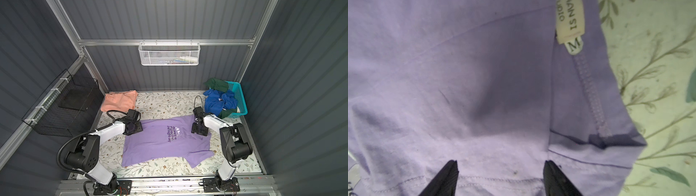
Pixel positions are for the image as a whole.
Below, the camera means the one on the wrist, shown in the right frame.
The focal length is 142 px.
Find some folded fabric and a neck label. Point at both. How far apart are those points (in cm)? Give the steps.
Folded fabric: pixel (437, 52), depth ≈ 9.3 cm
Neck label: pixel (569, 8), depth ≈ 8.0 cm
Offset in the image plane ≈ 8.3 cm
Depth offset = 9.3 - 8.0 = 1.3 cm
Total distance = √(offset in the image plane² + depth offset²) = √(8.3² + 1.3²) = 8.4 cm
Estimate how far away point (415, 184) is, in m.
0.126
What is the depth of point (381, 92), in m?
0.103
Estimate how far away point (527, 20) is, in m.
0.084
